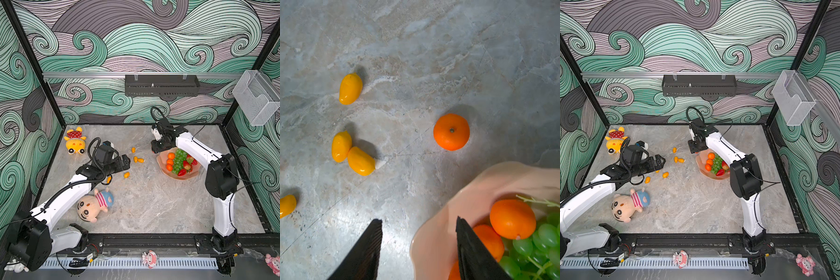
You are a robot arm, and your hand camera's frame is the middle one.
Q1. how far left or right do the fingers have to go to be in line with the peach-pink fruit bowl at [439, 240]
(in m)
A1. right by 0.026 meters

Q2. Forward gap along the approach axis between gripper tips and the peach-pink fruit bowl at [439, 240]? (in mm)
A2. about 44 millimeters

